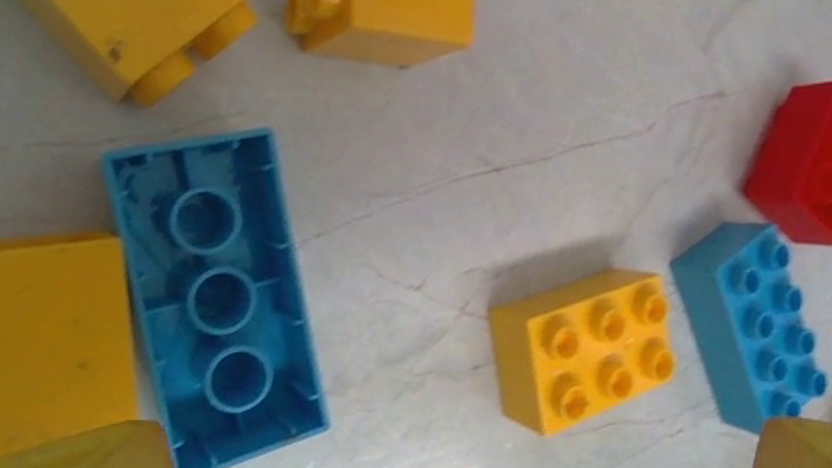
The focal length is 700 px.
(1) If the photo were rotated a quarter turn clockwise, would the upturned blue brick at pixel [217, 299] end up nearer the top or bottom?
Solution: top
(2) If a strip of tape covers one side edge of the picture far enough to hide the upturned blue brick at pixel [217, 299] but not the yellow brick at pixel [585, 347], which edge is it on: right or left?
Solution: left
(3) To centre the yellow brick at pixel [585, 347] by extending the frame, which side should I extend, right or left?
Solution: right
